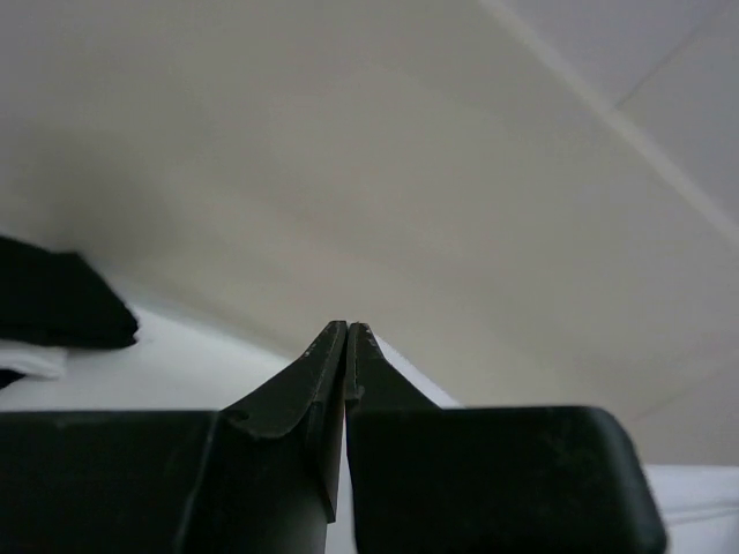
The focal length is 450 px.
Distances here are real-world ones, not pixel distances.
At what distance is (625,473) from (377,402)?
0.05 meters

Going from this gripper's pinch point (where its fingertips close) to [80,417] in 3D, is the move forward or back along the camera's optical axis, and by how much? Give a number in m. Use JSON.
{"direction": "back", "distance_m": 0.116}

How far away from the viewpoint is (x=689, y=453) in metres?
0.77

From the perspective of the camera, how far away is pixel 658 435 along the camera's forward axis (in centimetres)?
82.4

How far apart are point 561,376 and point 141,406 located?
0.66 metres

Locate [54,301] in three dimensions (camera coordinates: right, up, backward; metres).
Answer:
(-0.332, -0.020, -0.483)

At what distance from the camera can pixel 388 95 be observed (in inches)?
18.58

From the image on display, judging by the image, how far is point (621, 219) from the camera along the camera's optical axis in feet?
1.86

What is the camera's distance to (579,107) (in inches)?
19.03

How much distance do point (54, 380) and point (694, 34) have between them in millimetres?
754

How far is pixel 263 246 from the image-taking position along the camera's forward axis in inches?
23.57

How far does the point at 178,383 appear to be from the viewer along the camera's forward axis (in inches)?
22.34

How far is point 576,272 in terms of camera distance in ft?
2.05

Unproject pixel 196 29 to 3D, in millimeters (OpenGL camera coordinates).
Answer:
(-159, 247, -432)

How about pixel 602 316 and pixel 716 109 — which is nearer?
pixel 716 109

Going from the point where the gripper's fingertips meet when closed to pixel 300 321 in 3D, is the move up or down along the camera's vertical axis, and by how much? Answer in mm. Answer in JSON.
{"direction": "down", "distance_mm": 41}

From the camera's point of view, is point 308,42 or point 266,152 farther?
point 266,152

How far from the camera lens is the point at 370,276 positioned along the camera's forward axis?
0.63 metres

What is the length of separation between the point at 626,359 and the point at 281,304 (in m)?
0.57

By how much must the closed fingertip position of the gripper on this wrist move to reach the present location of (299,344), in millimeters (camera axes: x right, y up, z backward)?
(-94, -81, -574)

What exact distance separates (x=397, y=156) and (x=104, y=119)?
12.88 inches

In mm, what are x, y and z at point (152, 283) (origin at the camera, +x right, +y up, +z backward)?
(-295, 0, -637)

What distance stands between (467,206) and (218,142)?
0.994 ft

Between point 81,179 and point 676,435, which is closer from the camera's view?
point 81,179

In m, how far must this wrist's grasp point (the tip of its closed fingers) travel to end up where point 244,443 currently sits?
0.11

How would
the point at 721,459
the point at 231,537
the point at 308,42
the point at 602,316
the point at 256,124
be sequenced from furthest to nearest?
the point at 721,459, the point at 602,316, the point at 256,124, the point at 308,42, the point at 231,537

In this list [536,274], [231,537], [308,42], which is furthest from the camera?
[536,274]
